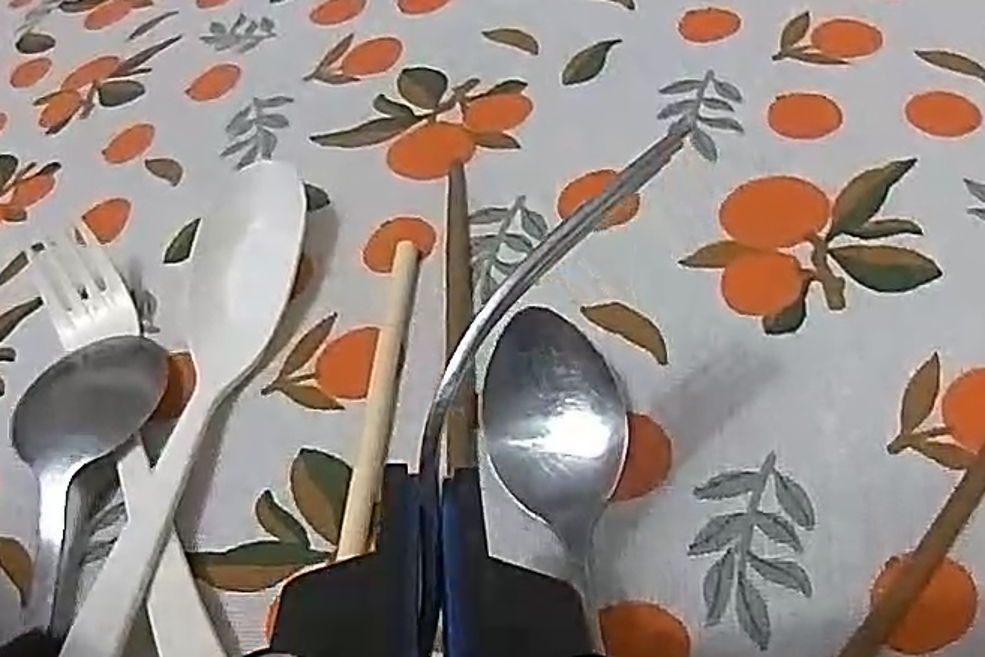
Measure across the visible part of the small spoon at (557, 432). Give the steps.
Physical span ≈ 3.1 cm
Opposite edges: (501, 484), (617, 377)
Span in the image = √((617 − 501)² + (484 − 377)²) = 158 px
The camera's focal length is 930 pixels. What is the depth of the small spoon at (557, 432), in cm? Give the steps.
Depth = focal length × physical span ÷ span in the image = 930 × 3.1 ÷ 158 = 18.2 cm
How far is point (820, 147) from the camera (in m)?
0.222
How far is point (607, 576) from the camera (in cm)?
16.6
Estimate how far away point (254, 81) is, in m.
0.318
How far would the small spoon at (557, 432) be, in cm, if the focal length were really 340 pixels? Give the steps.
Depth = focal length × physical span ÷ span in the image = 340 × 3.1 ÷ 158 = 6.7 cm
